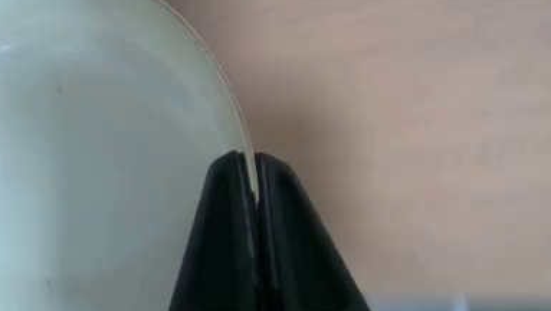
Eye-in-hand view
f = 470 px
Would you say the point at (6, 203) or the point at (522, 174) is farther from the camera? Ranking the point at (6, 203) and the point at (522, 174) by depth, the farther comes out as the point at (522, 174).
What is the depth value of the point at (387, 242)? The point at (387, 242) lies at roughly 18.8 centimeters from the camera.
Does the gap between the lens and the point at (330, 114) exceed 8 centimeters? yes
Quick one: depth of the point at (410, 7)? Measured from the camera, the point at (410, 7) is 21.7 centimeters away.
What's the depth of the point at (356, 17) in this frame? The depth of the point at (356, 17) is 22.0 centimeters.
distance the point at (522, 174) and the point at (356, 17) The point at (522, 174) and the point at (356, 17) sit about 9.4 centimeters from each other.
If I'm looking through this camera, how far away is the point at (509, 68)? Relative to the camera, the point at (509, 68) sits at a depth of 20.3 centimeters.
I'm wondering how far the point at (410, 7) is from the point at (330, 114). Going straight from the point at (330, 114) to the point at (410, 7) covers 5.9 centimeters.
